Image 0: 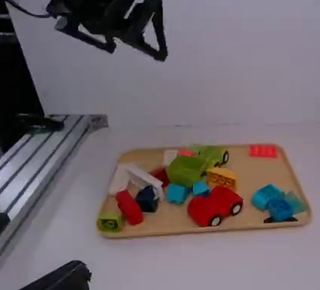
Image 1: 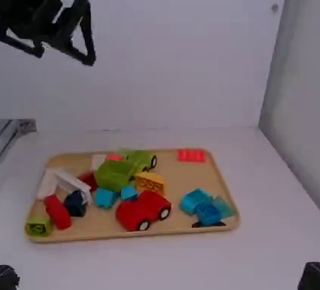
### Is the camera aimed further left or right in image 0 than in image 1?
left

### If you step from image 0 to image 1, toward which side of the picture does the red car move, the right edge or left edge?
left edge

